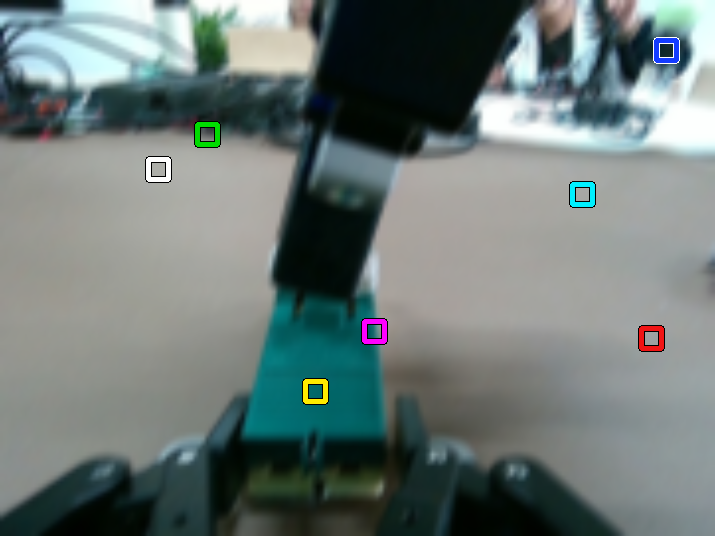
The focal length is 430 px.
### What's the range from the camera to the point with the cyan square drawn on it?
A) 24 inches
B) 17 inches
B

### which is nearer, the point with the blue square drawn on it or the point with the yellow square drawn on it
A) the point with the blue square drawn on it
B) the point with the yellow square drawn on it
B

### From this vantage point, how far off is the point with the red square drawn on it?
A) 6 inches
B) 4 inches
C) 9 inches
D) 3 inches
C

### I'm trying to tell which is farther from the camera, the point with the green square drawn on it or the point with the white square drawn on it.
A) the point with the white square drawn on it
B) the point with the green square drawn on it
B

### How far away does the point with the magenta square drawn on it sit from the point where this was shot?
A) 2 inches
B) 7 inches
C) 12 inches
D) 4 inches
B

